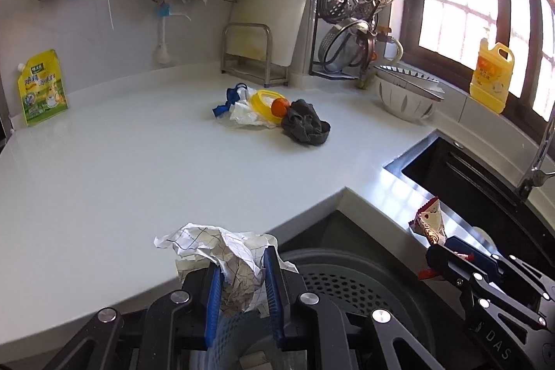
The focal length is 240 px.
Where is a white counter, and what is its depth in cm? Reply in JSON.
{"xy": [107, 174], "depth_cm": 25.7}
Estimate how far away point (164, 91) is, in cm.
52.4
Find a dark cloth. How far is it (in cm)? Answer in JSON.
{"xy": [304, 123], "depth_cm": 31.1}
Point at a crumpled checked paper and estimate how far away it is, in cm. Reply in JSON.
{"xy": [227, 255], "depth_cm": 10.2}
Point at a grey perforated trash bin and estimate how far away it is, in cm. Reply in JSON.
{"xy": [353, 289], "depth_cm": 27.8}
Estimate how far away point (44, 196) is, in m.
0.218
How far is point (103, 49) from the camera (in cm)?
45.4
